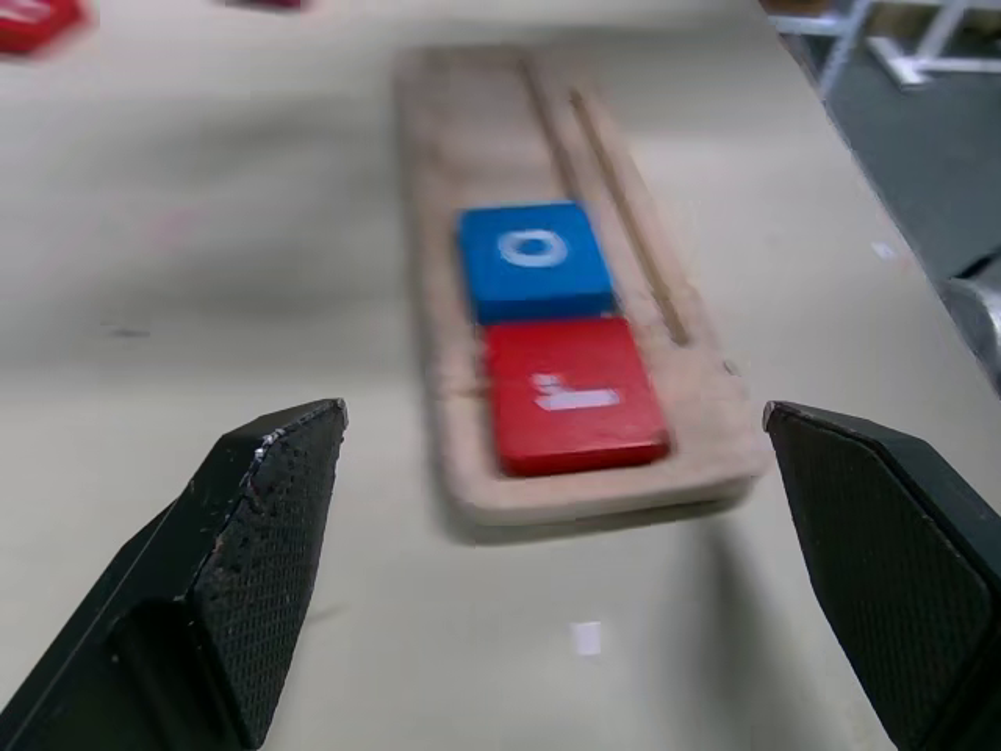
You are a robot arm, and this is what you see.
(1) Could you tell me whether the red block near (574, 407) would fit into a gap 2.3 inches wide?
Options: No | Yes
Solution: Yes
